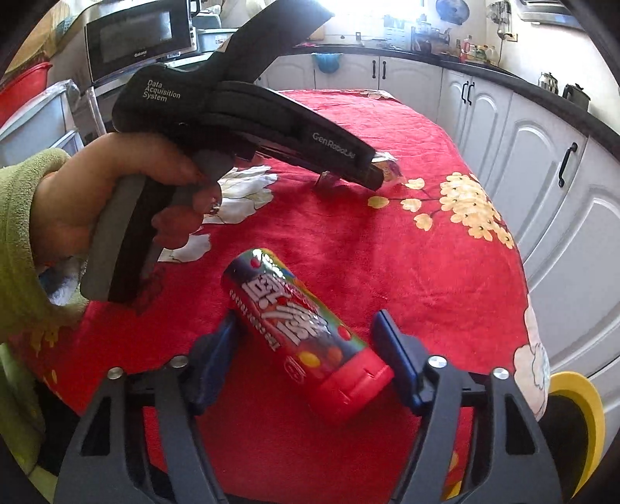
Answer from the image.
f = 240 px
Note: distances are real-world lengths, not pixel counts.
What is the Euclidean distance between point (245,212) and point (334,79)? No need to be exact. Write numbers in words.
one hundred fifty centimetres
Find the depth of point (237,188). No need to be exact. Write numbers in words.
twenty centimetres
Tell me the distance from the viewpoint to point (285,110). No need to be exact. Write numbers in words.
eight centimetres
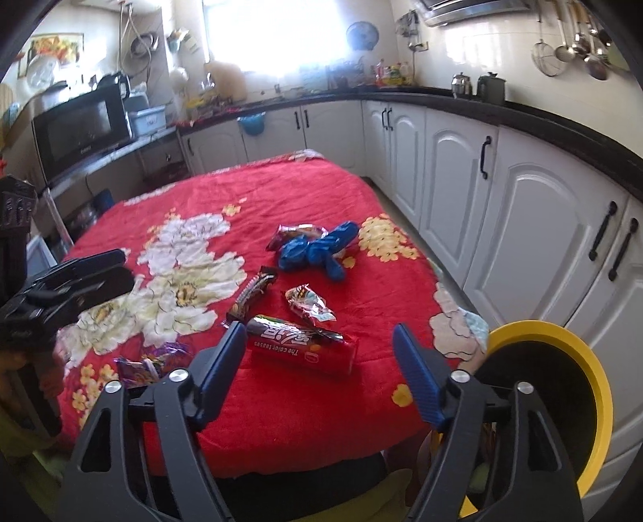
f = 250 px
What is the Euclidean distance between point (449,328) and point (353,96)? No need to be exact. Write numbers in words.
one hundred sixty-eight centimetres
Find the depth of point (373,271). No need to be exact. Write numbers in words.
twenty-six centimetres
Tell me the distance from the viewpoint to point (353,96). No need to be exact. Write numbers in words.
one hundred thirty-seven centimetres
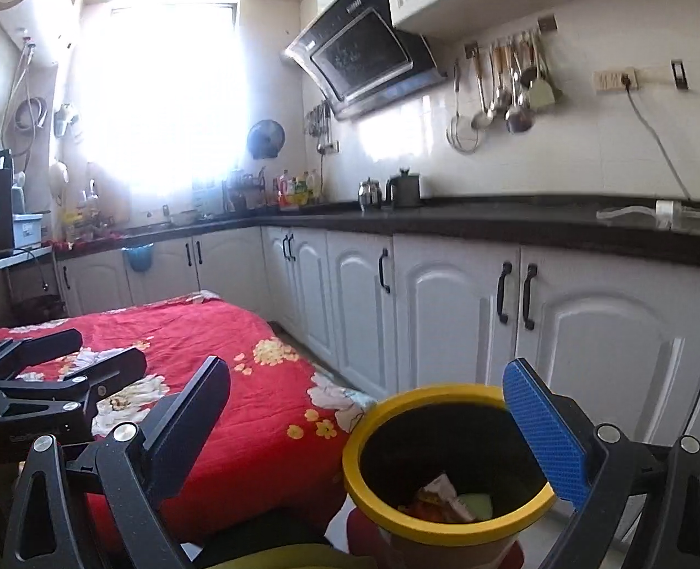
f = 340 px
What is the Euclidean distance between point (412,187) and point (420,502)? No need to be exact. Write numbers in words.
one hundred thirty centimetres
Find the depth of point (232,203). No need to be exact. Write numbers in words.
two hundred twenty-eight centimetres
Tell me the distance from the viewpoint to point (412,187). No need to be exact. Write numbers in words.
one hundred forty-seven centimetres
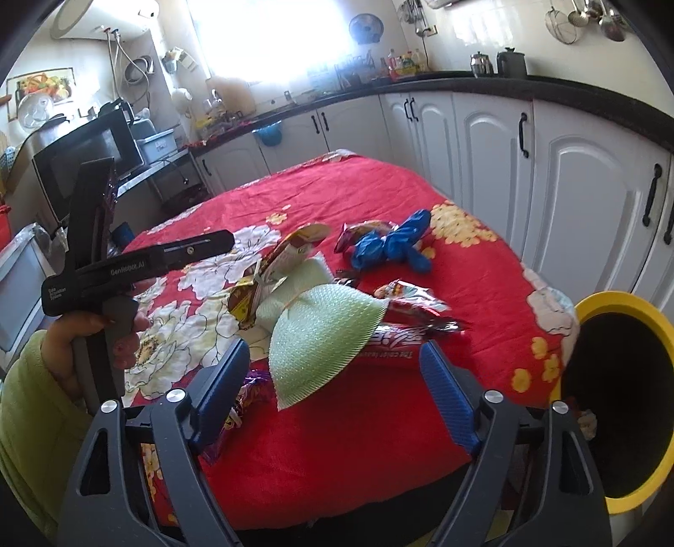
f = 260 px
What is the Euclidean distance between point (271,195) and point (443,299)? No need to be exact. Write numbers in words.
forty-five centimetres
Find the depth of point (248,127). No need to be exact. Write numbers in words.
one hundred thirty-six centimetres
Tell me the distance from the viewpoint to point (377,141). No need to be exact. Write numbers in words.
one hundred fifty-five centimetres
